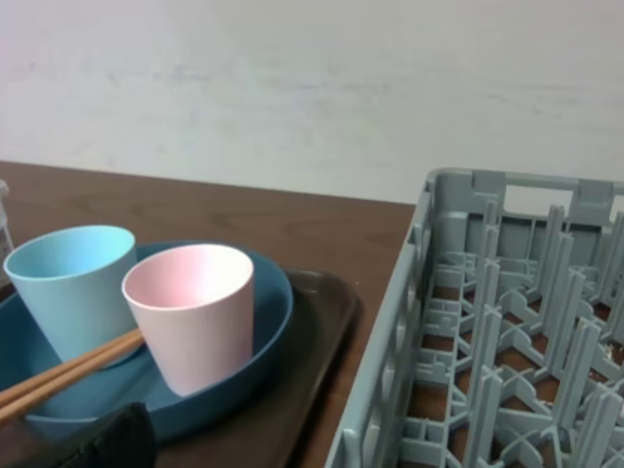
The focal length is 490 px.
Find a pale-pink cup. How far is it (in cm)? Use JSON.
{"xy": [189, 285], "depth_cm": 32.4}
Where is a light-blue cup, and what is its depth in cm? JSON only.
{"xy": [75, 318], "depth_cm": 30.1}
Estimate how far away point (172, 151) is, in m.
0.671
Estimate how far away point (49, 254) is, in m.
0.329
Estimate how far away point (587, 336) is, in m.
0.276
